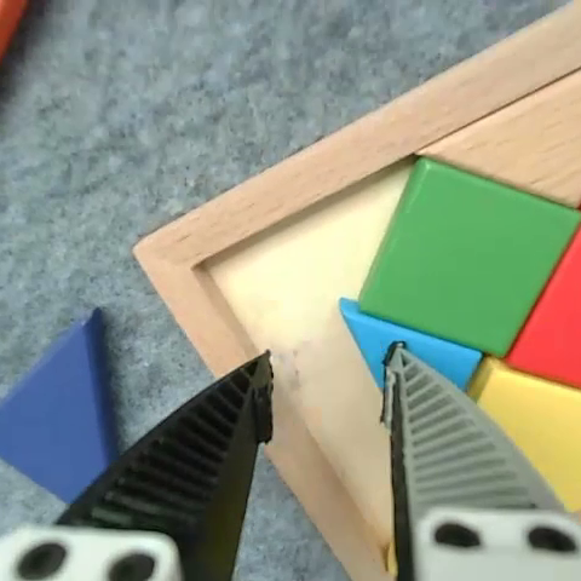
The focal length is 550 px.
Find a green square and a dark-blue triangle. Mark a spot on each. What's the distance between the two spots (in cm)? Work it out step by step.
Green square: pixel (466, 254), depth ≈ 11.3 cm
Dark-blue triangle: pixel (55, 406), depth ≈ 13.1 cm
Offset in the image plane ≈ 9.9 cm
Depth offset = 13.1 - 11.3 = 1.8 cm
Total distance = √(offset in the image plane² + depth offset²) = √(9.9² + 1.8²) = 10.1 cm
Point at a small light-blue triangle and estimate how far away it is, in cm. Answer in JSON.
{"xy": [363, 328], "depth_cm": 12.3}
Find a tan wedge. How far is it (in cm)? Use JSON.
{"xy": [557, 115], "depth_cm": 10.3}
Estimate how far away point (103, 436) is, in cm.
13.5
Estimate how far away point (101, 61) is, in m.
0.106
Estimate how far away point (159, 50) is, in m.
0.105
